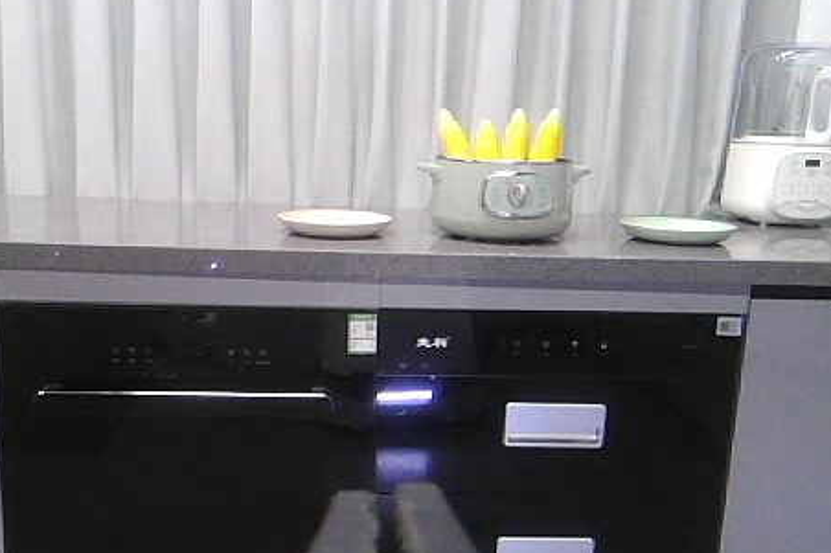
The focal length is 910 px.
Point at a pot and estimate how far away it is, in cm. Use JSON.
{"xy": [502, 201], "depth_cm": 146.0}
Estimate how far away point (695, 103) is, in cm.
198.6
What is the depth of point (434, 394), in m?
1.447
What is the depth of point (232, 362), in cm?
141.1
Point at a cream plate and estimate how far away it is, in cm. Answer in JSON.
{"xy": [679, 230], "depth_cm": 153.3}
